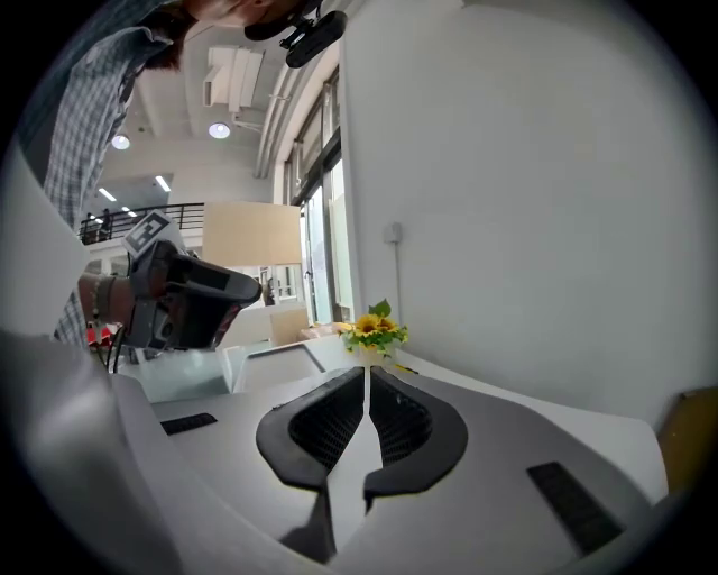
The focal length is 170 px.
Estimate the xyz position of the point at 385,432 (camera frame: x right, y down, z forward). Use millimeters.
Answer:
(11, 88, 81)

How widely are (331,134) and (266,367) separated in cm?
267.3

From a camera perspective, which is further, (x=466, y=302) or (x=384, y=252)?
(x=384, y=252)

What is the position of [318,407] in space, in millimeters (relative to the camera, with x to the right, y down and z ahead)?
(-22, 56, 66)

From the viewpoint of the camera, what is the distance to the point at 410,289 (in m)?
0.70

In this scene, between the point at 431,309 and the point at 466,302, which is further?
the point at 431,309

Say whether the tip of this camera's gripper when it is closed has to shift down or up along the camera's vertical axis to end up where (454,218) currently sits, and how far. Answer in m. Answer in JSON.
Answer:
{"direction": "up", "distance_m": 0.278}

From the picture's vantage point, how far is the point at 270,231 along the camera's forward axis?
5.051 feet

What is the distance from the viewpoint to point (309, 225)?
100.52 inches

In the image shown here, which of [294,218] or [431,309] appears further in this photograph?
[294,218]

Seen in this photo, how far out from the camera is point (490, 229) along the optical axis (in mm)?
428

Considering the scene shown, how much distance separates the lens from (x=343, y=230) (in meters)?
1.75

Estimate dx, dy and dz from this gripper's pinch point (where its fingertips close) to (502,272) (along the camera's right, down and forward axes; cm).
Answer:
(40.1, -8.9, 31.0)

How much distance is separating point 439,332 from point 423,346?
10.5 cm

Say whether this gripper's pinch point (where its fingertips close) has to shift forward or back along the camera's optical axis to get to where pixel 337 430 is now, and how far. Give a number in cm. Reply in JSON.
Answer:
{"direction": "back", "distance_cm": 3.3}

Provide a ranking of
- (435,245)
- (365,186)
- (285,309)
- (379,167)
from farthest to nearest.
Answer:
(285,309) > (365,186) > (379,167) > (435,245)

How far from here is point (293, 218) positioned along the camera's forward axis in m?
1.69

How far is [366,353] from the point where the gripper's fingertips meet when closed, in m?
0.44

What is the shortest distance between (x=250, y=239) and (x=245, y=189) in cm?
360.1

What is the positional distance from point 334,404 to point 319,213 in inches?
97.08

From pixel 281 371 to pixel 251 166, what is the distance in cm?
542.6

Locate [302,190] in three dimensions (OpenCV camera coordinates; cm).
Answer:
(-104.8, -153.5, 245.1)

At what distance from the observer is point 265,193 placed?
12.670 feet

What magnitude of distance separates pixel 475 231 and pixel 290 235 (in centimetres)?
171.2

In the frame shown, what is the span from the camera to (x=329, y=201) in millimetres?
1917

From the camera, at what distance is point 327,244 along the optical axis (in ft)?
6.35

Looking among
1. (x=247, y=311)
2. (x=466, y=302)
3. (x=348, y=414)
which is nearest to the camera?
(x=348, y=414)
